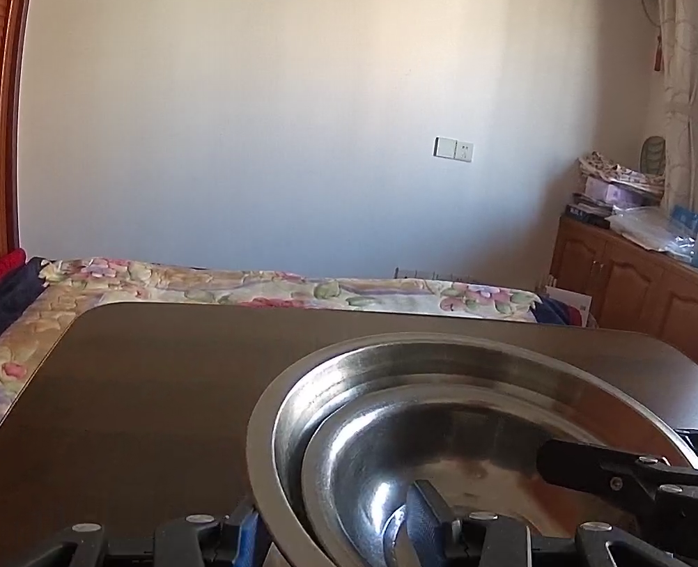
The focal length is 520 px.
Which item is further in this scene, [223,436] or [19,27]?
[19,27]

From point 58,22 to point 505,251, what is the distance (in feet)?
7.29

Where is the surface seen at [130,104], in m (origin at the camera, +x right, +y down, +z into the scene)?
(-0.874, -0.764, 1.909)

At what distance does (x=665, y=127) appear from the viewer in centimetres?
192.6

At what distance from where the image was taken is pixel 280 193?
2.12 m

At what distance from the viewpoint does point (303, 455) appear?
16.3 cm

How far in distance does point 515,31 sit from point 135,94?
5.280 feet

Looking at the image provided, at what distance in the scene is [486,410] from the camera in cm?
20.9

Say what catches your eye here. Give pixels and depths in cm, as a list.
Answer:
- dark table (133, 379): 34.3 cm
- smaller inner bowl (377, 448): 19.0 cm

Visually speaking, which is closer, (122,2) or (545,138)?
(122,2)

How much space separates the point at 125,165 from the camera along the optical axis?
6.487 ft

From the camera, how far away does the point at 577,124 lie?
218.0 centimetres

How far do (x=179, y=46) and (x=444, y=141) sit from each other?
1164 mm

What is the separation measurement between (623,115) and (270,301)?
1969 mm

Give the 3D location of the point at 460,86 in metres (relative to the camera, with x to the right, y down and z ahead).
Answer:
(0.468, -0.855, 2.082)

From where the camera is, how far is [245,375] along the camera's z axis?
37.0 centimetres

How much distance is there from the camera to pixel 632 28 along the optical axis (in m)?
2.06

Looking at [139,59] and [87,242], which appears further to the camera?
[87,242]
